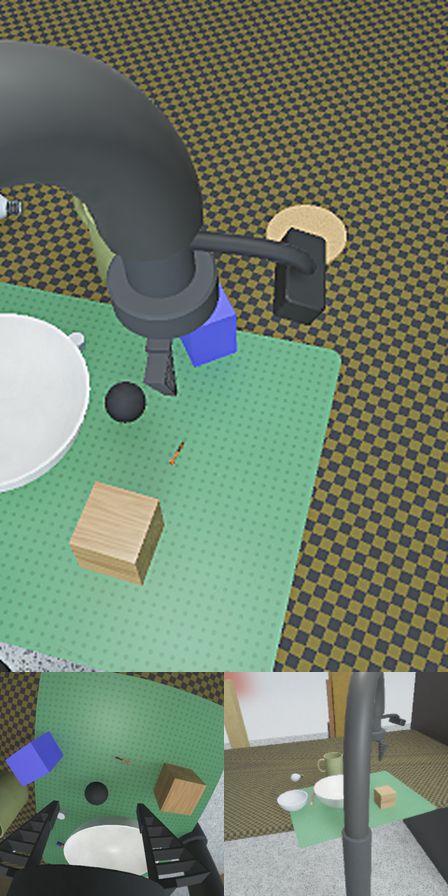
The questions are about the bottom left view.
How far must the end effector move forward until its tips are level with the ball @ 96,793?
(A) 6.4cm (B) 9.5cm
B
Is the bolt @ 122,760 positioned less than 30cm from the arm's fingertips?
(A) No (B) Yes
B
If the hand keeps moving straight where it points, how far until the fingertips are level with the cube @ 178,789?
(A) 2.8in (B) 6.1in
A
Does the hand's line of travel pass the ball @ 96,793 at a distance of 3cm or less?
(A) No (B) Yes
A
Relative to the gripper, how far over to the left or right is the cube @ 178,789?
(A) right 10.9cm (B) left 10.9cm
A
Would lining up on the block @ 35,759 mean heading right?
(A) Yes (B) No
B
